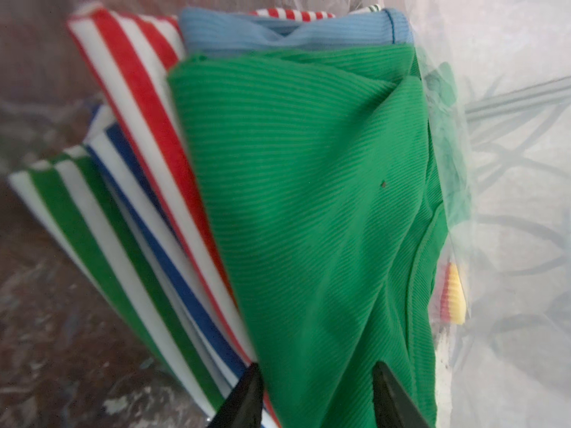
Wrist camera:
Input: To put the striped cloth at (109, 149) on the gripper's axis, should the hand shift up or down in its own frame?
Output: The gripper should go up.
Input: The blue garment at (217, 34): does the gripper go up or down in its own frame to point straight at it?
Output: The gripper should go up.
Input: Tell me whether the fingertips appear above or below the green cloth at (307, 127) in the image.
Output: The fingertips appear below the green cloth at (307, 127) in the image.
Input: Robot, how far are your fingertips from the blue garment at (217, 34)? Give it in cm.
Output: Something like 10.6 centimetres.
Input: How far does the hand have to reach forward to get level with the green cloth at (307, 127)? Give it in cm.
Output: 2.6 centimetres more.
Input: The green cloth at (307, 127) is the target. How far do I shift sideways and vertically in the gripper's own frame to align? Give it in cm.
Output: It's 0.3 centimetres to the left and 7.8 centimetres up in the gripper's frame.
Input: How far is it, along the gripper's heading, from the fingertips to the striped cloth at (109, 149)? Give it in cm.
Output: Around 0.6 centimetres to go.
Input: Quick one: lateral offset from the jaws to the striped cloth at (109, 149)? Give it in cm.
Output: Just about 5.4 centimetres to the left.
